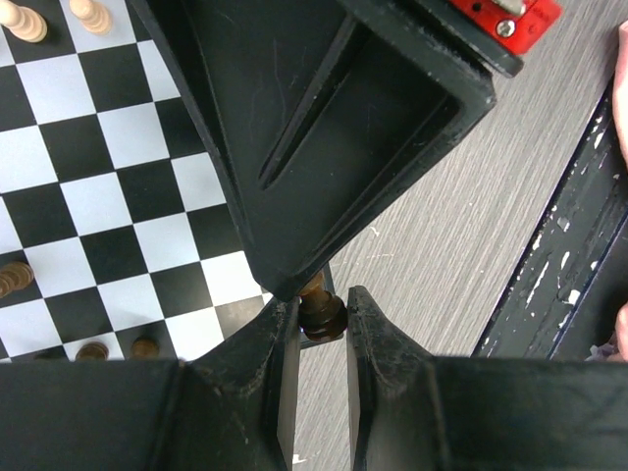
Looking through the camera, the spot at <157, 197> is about 25.2 cm away.
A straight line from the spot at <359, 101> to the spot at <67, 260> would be 23.6 cm long.
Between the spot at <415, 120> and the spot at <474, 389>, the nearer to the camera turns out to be the spot at <474, 389>.
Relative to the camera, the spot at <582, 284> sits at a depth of 32.7 cm.
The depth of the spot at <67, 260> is 25.3 cm.
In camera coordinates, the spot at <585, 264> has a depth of 32.3 cm.
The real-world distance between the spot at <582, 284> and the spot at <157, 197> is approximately 32.0 cm.
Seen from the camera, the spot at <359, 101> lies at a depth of 7.9 cm.
